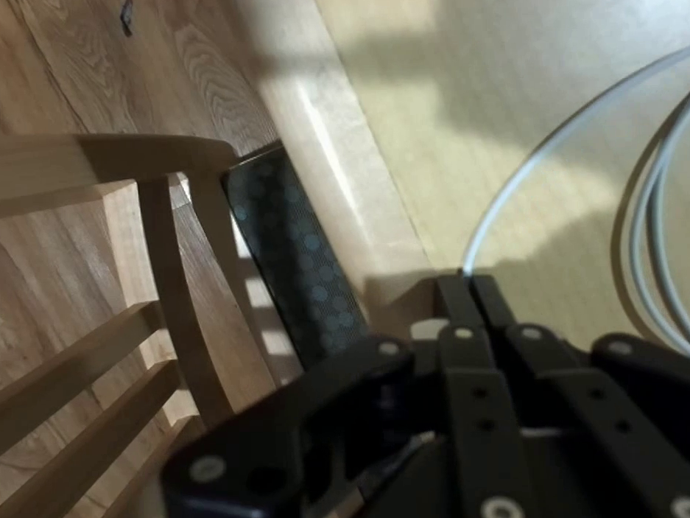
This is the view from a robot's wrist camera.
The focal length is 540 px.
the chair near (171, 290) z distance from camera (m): 0.40
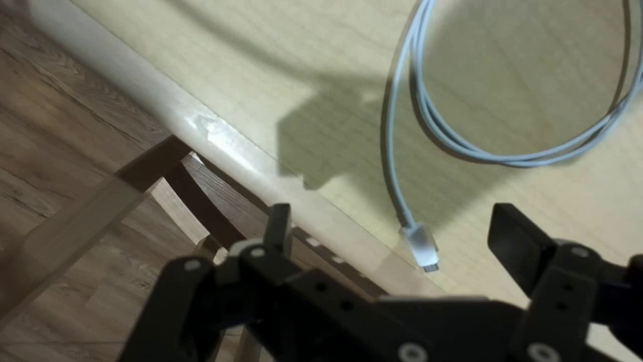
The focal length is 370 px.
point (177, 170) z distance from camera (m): 0.43
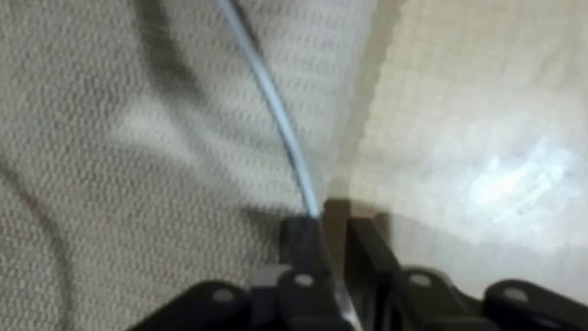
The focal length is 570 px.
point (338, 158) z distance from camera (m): 0.18
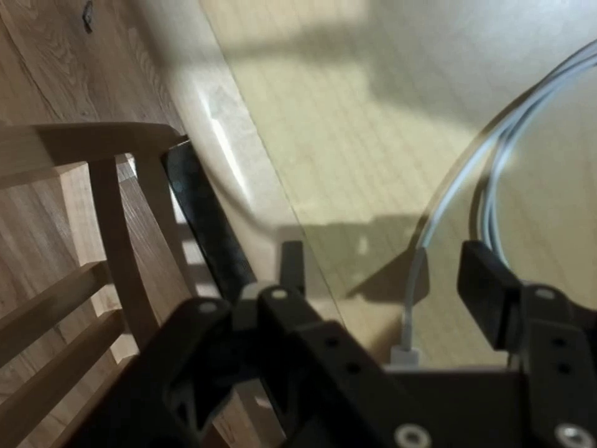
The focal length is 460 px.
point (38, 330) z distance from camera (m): 0.31
